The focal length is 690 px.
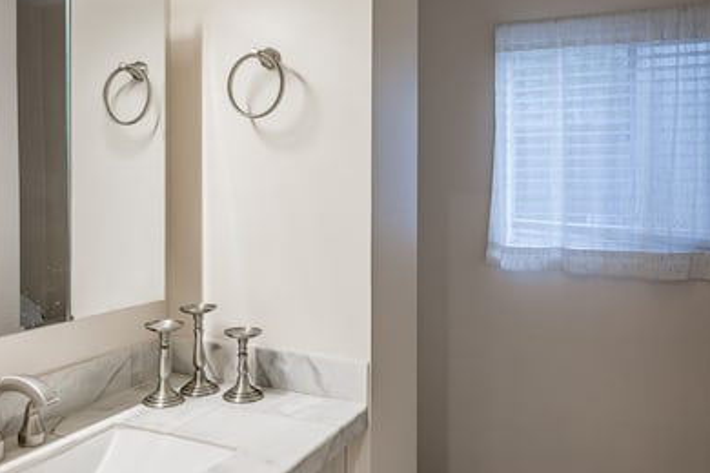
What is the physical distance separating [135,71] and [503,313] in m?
1.82

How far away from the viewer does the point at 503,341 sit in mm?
2929

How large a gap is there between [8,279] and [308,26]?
3.07ft

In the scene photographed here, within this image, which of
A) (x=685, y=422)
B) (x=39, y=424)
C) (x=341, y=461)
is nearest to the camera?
(x=39, y=424)

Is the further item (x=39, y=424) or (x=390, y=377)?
(x=390, y=377)

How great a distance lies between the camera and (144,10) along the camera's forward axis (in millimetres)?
1783

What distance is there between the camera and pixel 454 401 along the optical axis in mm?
3035

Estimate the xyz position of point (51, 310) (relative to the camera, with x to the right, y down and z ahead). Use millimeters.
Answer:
(-708, 172, 1576)

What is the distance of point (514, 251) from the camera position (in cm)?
286

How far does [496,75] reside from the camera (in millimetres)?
2833

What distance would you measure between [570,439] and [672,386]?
0.44 meters

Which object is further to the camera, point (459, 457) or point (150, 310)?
point (459, 457)

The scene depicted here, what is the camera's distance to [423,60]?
296cm

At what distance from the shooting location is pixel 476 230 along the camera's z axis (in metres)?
2.95

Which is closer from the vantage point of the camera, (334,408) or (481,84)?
(334,408)

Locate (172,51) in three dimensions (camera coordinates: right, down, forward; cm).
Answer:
(-53, -54, 193)

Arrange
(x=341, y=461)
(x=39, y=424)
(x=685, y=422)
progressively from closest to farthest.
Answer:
(x=39, y=424), (x=341, y=461), (x=685, y=422)

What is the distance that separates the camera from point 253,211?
1837 mm

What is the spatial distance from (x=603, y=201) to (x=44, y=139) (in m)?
2.06

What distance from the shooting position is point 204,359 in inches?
74.5

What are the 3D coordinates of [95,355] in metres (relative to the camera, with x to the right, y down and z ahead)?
(-0.66, 0.30, 1.74)

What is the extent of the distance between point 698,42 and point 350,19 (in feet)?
5.01

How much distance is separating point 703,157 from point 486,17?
98 centimetres
